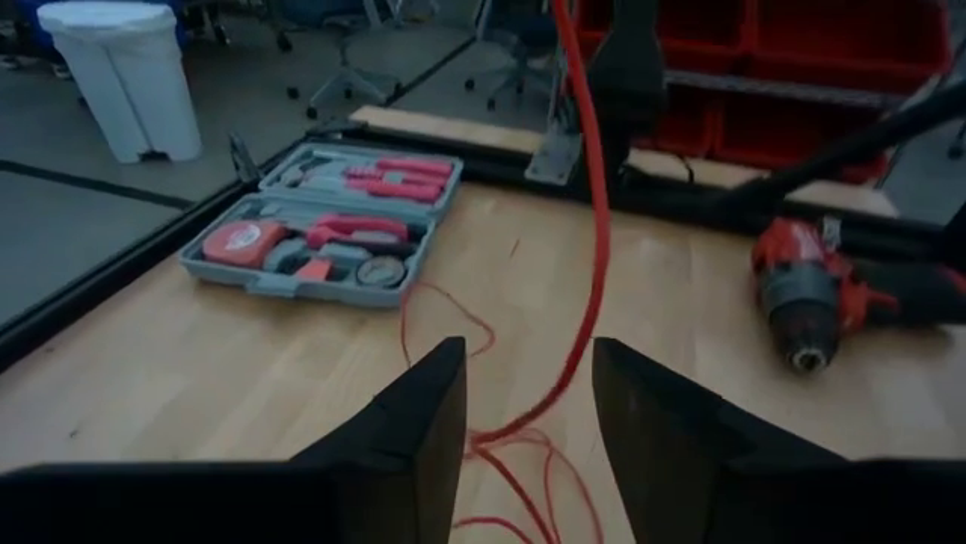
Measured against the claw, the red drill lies right.
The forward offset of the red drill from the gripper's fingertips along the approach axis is 0.25 m.
